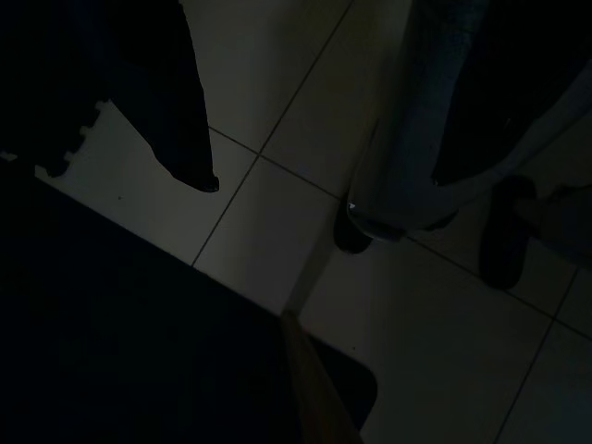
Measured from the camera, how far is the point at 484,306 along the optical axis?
644 mm

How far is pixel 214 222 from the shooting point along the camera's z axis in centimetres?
67.0

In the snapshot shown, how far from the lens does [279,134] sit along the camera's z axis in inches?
26.68

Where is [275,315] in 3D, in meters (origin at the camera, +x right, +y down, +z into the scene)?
(-0.032, 0.152, 0.646)

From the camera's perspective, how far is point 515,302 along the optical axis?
2.107 ft

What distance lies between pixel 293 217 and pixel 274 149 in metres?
0.13

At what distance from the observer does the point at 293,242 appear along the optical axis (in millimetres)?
665

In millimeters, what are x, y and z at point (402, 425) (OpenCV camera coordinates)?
(192, 343, 633)

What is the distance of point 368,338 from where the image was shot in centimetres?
64.7

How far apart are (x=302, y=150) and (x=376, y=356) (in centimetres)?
39.5

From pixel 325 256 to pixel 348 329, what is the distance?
136 millimetres

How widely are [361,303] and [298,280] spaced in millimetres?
120

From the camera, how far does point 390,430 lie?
63.3 centimetres

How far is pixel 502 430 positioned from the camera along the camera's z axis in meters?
0.63

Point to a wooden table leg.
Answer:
(311,388)
